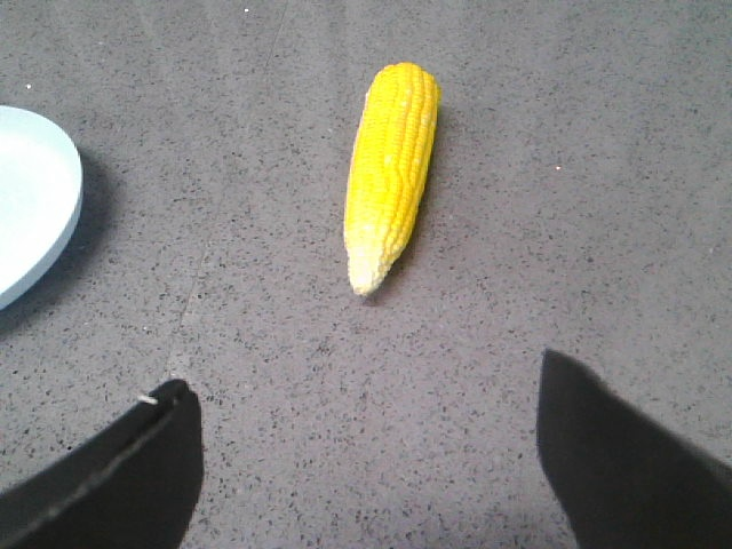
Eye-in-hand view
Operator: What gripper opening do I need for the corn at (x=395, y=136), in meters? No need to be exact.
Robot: 0.05 m
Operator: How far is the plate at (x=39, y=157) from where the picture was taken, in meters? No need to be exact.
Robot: 0.40 m
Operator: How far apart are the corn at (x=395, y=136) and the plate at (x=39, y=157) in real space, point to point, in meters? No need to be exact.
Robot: 0.25 m
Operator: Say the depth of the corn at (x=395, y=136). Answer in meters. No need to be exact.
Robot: 0.35 m
